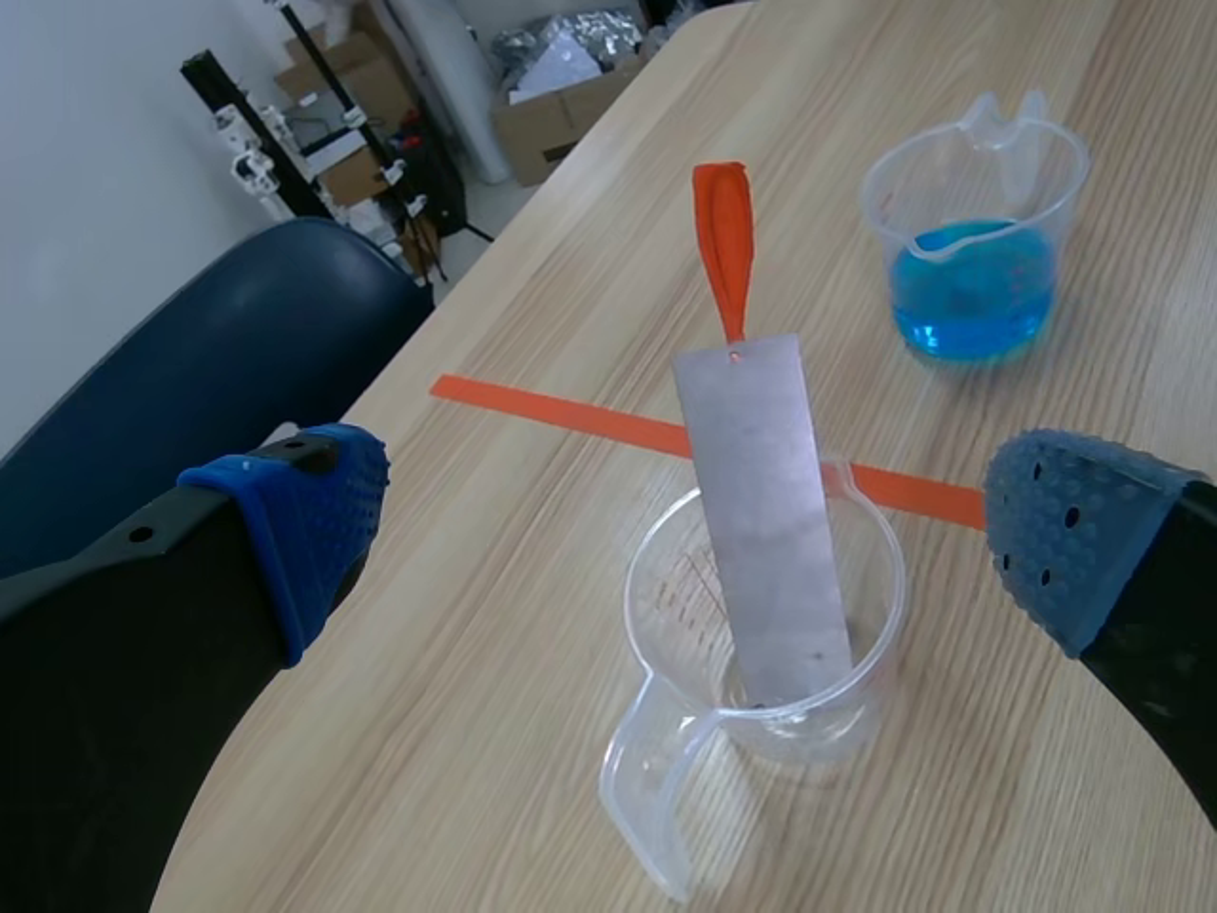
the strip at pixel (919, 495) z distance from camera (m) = 0.34
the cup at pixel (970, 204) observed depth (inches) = 15
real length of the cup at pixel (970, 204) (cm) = 11
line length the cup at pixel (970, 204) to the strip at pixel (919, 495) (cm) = 16
